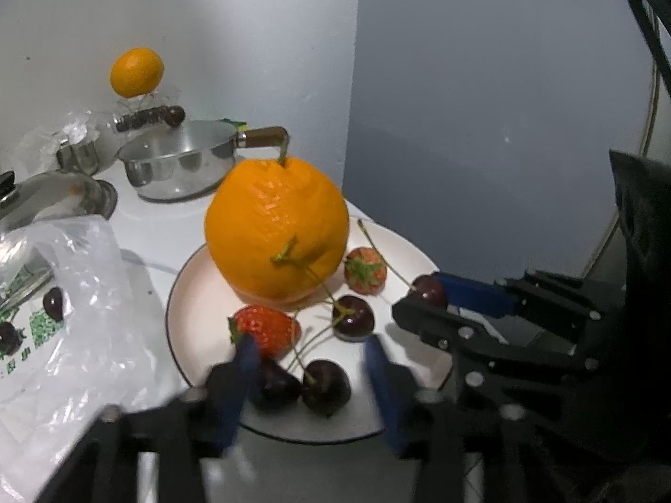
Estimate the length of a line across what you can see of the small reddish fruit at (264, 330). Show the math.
Actual size ≈ 3.6 cm
Edges: (232, 316), (292, 343)
Size in the image = sqrt((292 - 232)^2 + (343 - 316)^2) = 66 px
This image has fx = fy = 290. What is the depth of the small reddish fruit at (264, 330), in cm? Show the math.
Distance = focal length * actual size / size in the image = 290 * 3.6 / 66 = 15.8 cm
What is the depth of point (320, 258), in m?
0.16
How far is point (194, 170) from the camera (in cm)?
29.9
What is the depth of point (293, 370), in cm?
16.0
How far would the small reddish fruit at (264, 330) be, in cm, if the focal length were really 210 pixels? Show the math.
Distance = focal length * actual size / size in the image = 210 * 3.6 / 66 = 11.5 cm
